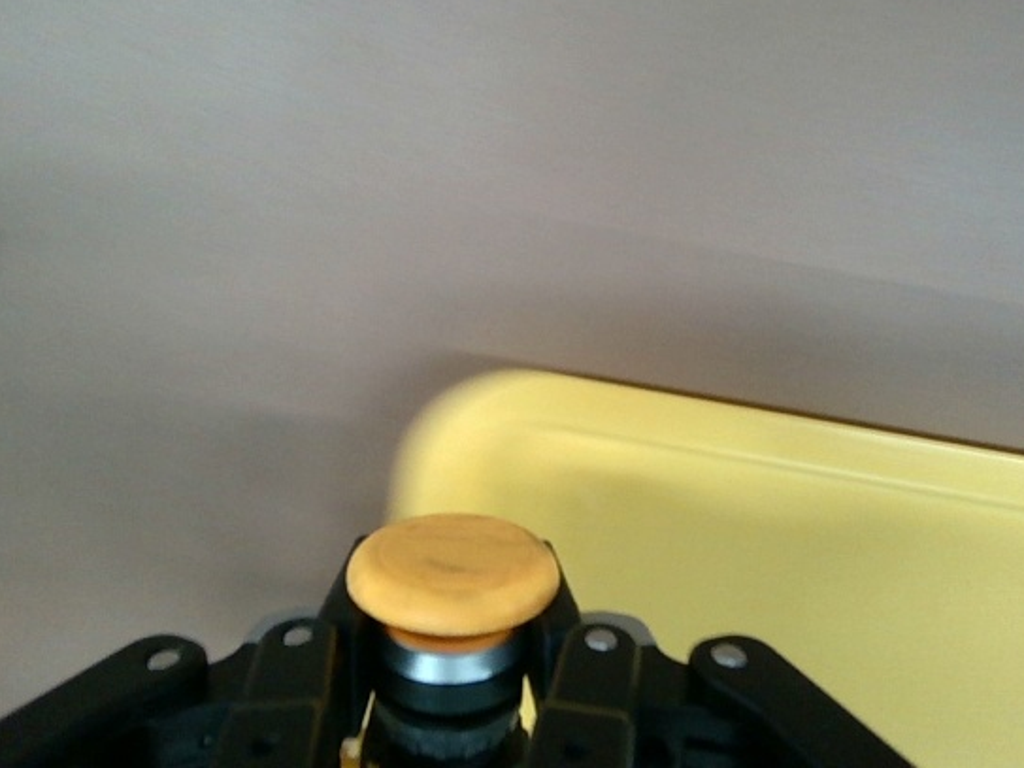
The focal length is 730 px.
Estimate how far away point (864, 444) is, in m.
0.197
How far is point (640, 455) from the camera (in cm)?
23.0
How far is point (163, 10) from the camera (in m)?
0.215
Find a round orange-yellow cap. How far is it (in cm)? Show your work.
Pixel: (453, 572)
Edge pixels: (347, 566), (557, 588)
Apparent size = √((557 - 347)² + (588 - 566)²) = 211 px
Physical size ≈ 3.9 cm
Depth = focal length × physical size / apparent size = 730 × 3.9 / 211 = 13.5 cm
